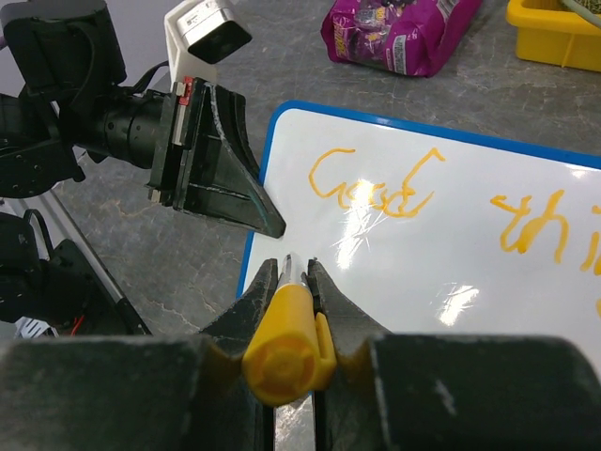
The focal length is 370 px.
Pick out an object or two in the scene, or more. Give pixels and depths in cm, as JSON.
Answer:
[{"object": "marker", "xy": [288, 323], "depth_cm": 7.4}]

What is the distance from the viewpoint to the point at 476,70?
0.399 m

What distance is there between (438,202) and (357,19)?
0.292 m

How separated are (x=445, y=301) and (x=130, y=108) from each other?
266 mm

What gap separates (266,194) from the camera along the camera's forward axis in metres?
0.281

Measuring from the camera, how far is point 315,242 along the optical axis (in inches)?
10.46

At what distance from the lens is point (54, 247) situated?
1.660 ft

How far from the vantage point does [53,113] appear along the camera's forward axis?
270mm

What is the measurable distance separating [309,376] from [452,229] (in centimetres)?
17.4

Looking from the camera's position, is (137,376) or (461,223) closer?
(137,376)

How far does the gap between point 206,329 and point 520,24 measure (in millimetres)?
406

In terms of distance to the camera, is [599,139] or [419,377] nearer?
[419,377]

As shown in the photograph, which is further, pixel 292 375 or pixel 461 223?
pixel 461 223

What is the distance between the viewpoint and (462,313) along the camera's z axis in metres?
0.216

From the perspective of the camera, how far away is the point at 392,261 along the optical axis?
23.6 cm

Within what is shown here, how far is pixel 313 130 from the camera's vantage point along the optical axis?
258mm

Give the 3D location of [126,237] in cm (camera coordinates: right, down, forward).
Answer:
(-22.2, 1.4, 46.9)

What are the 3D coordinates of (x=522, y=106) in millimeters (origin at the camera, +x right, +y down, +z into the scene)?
(222, -119, 361)
